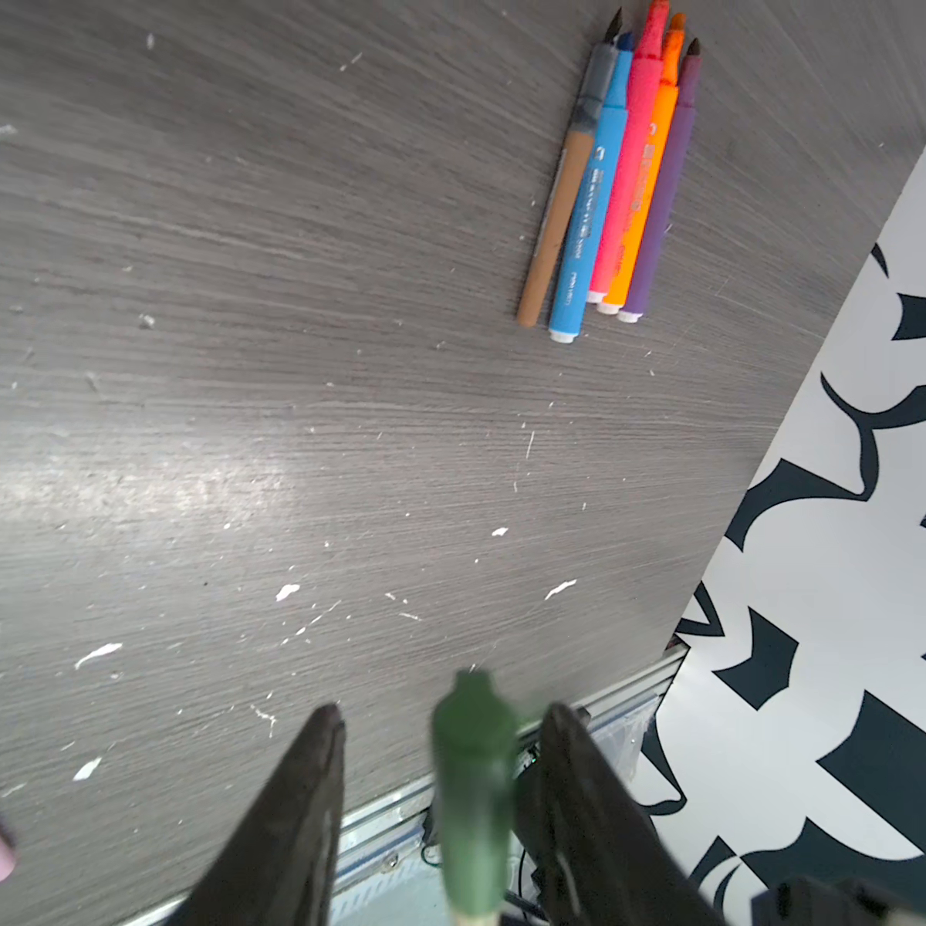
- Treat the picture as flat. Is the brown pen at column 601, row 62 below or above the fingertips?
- above
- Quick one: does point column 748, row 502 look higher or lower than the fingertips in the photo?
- higher
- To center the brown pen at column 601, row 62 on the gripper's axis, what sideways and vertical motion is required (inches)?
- right: 2.7 in / up: 4.9 in
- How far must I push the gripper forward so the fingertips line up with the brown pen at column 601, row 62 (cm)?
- ~19.3 cm
